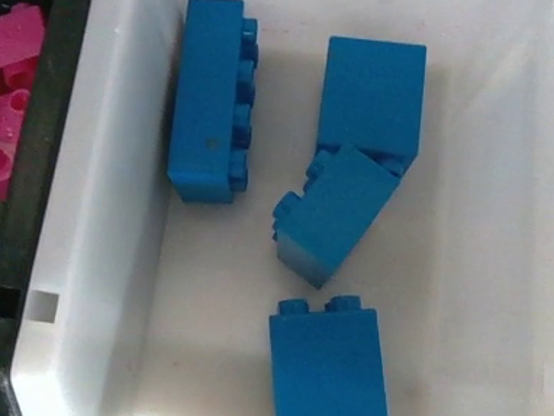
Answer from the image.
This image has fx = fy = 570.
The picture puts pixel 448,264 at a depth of 19.9cm.
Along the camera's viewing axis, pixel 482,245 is 16.5cm out.
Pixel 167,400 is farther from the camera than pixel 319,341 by 2.7cm.
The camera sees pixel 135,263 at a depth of 17.4cm.
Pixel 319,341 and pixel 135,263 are 6.1cm apart.
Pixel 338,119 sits 18.3cm from the camera.
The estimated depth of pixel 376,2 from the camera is 19.1cm.
